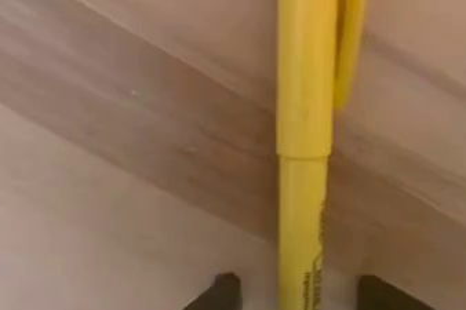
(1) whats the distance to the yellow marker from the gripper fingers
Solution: 2.1 inches
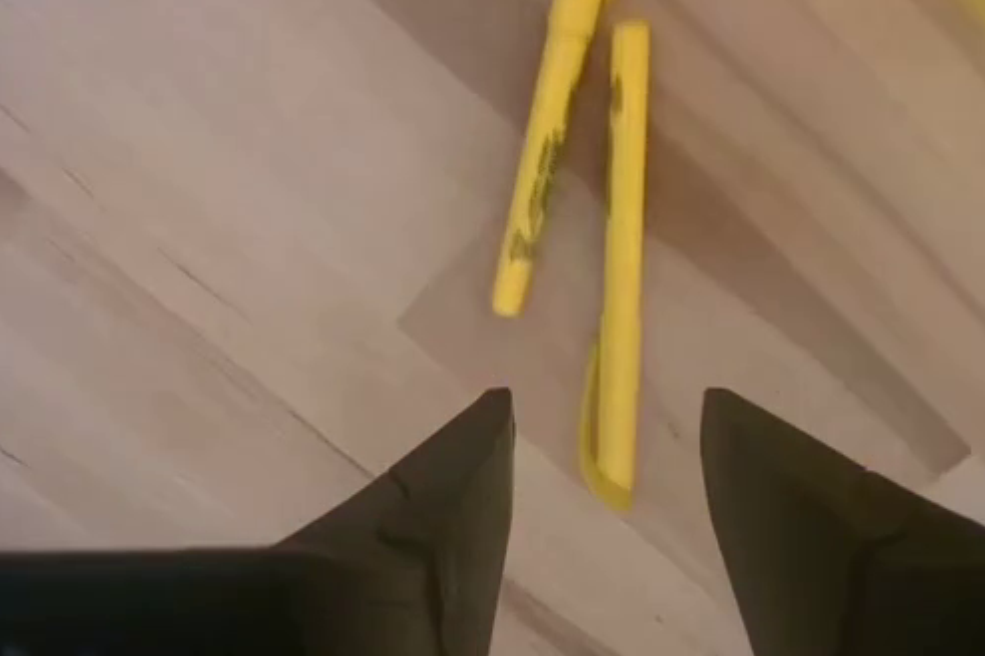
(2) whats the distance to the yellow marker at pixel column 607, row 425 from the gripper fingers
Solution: 3.2 inches
